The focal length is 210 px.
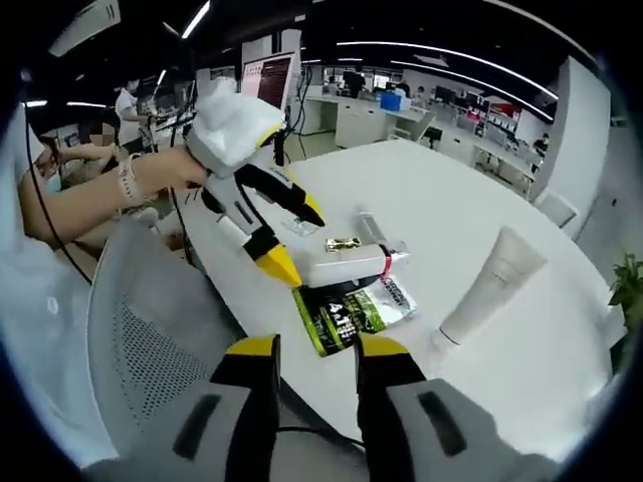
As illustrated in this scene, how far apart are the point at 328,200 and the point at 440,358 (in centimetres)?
39.6

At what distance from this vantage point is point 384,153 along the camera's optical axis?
792 mm

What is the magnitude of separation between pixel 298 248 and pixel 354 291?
0.412ft

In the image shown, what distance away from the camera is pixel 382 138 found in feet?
7.90

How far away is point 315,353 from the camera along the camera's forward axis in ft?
0.76

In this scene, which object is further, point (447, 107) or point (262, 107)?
point (447, 107)

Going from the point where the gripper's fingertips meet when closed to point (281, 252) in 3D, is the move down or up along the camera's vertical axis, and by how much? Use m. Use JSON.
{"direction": "up", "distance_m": 0.044}

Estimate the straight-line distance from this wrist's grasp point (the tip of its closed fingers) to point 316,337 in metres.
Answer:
0.13

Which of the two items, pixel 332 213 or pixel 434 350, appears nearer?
pixel 434 350

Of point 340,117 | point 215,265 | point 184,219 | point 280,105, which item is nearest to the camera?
point 215,265

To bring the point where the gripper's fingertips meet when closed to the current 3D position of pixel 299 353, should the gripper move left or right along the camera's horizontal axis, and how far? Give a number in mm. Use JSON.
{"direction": "left", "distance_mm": 34}

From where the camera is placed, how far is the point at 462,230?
1.389ft

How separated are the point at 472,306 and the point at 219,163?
0.906 feet

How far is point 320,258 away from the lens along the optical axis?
299 millimetres

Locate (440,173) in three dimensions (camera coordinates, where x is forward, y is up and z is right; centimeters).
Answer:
(68.7, 26.0, 46.7)

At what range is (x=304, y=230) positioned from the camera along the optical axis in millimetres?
401

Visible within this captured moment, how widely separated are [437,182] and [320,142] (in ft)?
9.62

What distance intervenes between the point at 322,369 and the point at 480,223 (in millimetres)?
537

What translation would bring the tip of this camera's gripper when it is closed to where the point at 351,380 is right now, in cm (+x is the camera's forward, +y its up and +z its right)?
(7.7, -10.6, 2.6)

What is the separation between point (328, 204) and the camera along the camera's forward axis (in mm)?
472

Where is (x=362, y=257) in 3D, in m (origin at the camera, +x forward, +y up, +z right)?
(0.301, -0.024, 0.063)

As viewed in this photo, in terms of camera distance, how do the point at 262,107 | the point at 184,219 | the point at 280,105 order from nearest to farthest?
the point at 262,107, the point at 184,219, the point at 280,105

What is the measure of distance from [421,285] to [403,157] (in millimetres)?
654

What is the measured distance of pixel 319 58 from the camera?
12.923 ft

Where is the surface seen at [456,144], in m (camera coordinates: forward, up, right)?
(1.746, 1.042, 1.480)

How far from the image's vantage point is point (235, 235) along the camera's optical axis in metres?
0.17
